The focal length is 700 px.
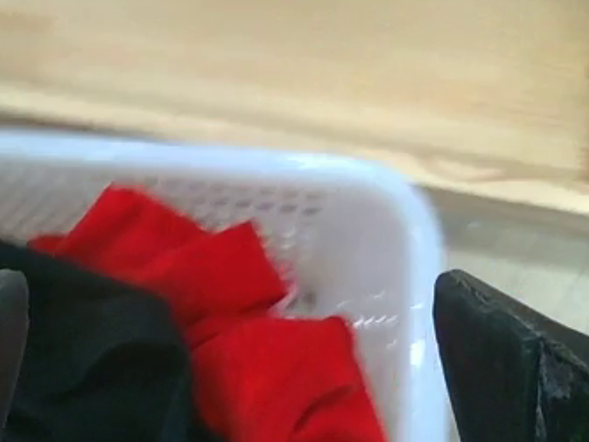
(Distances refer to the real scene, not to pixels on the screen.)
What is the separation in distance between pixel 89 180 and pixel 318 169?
0.103 m

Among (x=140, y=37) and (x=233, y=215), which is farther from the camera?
(x=140, y=37)

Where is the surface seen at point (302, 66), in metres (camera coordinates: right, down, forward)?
(0.004, -0.091, 0.406)

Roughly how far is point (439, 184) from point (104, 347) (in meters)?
0.179

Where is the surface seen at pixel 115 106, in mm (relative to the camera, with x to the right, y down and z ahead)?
(-94, -60, 356)

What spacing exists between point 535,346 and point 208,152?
210 mm

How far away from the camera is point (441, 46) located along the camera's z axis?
1.341ft

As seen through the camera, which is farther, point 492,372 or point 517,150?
point 517,150

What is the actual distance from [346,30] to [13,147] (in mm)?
209

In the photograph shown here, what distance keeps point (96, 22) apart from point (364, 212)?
0.722 feet

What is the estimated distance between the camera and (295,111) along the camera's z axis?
1.314ft

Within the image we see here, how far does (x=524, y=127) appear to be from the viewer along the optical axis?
399mm

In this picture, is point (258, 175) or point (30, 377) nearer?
point (30, 377)

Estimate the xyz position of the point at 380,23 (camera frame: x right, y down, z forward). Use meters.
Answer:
(0.050, -0.116, 0.412)

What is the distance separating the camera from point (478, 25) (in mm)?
412

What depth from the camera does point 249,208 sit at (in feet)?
1.055

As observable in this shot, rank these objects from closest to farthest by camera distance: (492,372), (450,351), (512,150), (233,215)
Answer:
(492,372) < (450,351) < (233,215) < (512,150)

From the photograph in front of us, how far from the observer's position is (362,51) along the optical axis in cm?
40.8

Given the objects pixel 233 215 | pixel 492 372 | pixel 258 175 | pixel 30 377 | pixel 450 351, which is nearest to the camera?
pixel 492 372

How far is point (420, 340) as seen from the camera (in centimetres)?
27.8

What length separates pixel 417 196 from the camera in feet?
0.947

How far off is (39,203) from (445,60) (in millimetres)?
240

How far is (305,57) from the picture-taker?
0.407m
